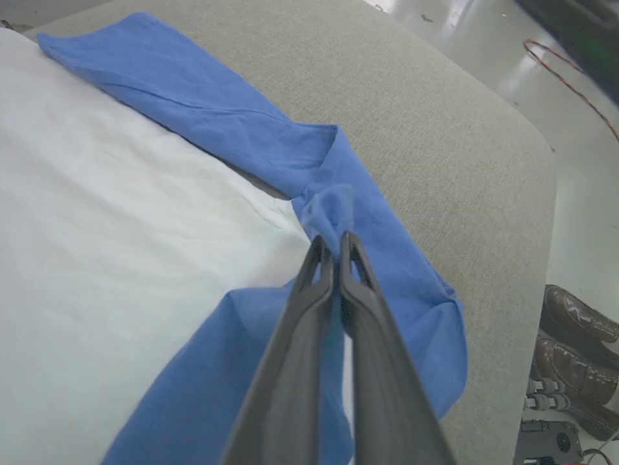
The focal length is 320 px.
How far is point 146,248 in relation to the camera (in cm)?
18.2

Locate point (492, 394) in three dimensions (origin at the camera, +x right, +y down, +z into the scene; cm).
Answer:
(12.5, 11.1, 21.1)

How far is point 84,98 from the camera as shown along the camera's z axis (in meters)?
0.22

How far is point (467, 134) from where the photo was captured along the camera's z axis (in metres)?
0.32

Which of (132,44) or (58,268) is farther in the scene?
(132,44)

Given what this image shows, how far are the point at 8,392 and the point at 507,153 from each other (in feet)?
1.36

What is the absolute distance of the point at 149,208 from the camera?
0.19 meters

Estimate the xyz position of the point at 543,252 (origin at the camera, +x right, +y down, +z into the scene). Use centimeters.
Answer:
(21.1, 1.8, 27.3)

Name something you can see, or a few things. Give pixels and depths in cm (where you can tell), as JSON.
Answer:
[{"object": "glossy floor", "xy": [596, 213]}, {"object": "garment", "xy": [74, 213], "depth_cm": 18.0}, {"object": "padded tabletop", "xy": [429, 130], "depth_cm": 30.4}]

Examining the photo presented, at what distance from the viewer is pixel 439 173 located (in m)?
0.28

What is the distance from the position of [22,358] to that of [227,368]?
0.09m

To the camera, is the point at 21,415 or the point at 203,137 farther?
the point at 203,137

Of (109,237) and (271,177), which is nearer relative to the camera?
(109,237)

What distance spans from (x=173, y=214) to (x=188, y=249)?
0.081 feet

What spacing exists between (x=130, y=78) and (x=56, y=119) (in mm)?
55

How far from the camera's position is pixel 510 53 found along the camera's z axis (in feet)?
4.28

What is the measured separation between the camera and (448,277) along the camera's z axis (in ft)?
0.78

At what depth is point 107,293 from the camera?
167 millimetres
